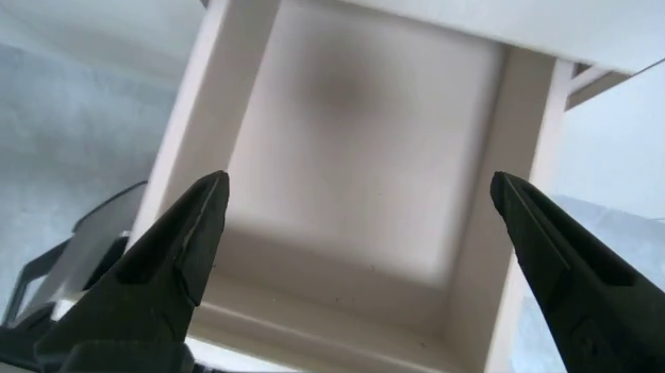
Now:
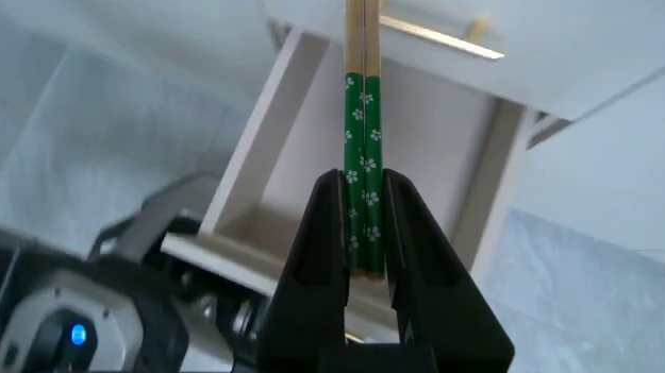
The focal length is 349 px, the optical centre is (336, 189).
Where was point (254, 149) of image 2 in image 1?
[188, 148]
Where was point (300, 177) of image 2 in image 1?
[263, 177]
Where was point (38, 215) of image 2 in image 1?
out of view
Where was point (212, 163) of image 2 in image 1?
hidden
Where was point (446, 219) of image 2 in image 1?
[453, 212]
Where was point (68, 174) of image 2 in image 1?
out of view
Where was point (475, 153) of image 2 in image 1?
[481, 124]
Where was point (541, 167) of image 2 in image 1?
[565, 134]
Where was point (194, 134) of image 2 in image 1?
[137, 131]
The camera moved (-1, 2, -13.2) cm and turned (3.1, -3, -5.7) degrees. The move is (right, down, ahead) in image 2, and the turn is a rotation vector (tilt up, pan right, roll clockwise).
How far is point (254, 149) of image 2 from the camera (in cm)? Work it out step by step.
Match in image 1: (188, 148)
Lens distortion: small
Corrected for the turn = (188, 148) rotated by (-3.1, 3, 5.7) degrees = (214, 154)
Disparity in x = 214 - 254 = -40 px
Pixels from centre = 214 - 336 = -122 px
Depth = (focal length * move right - pixels from centre * move ahead) / disparity = (349 * (-1) - (-122) * (-13.2)) / (-40) = (-349 - 1610.4) / (-40) = -1959.4 / (-40) = 49.0 cm
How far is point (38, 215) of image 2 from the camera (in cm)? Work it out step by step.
Match in image 1: out of view, so can't triangulate
Estimated depth ~ 101.8 cm
